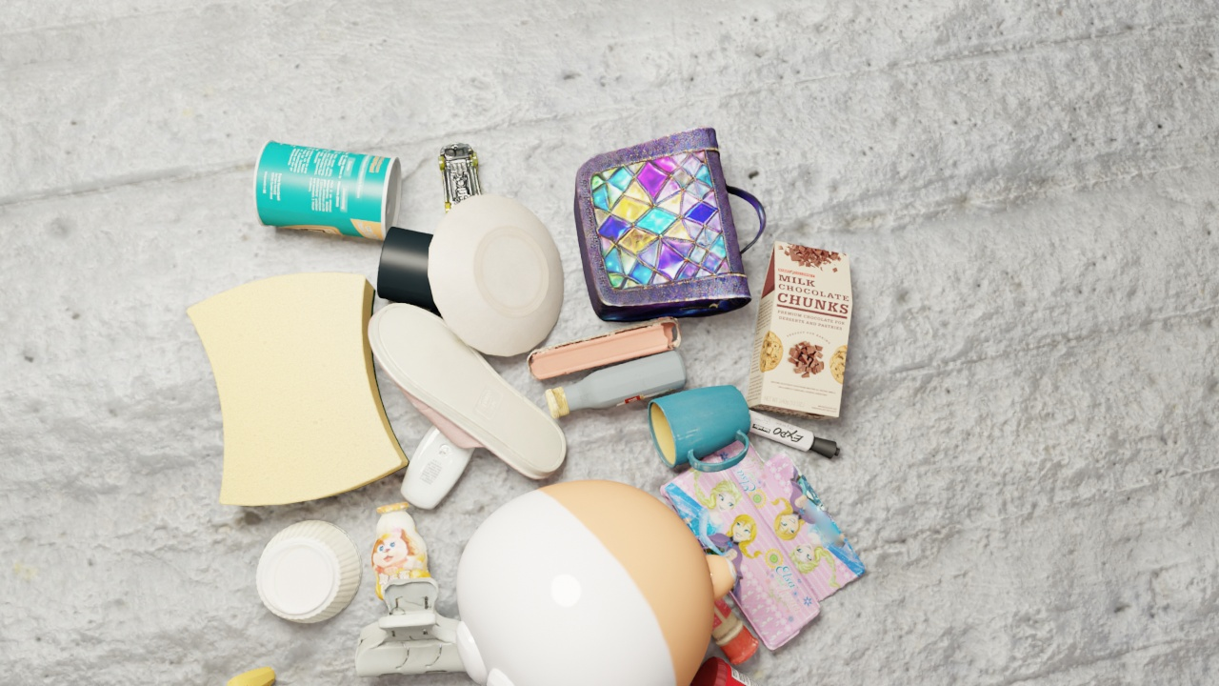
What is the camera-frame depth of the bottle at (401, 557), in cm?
98.4
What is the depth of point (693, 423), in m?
0.978
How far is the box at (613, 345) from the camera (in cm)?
102.9
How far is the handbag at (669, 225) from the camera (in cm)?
103.5
